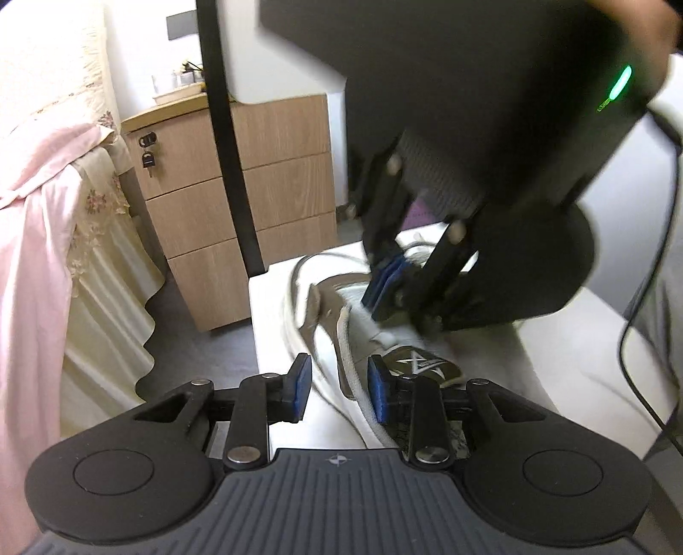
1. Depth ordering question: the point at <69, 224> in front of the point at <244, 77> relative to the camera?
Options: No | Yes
No
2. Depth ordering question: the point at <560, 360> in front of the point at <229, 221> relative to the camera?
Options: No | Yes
Yes
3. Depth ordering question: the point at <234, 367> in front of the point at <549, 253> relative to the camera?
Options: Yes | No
No
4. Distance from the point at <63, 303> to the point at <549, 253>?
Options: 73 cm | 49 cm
49 cm
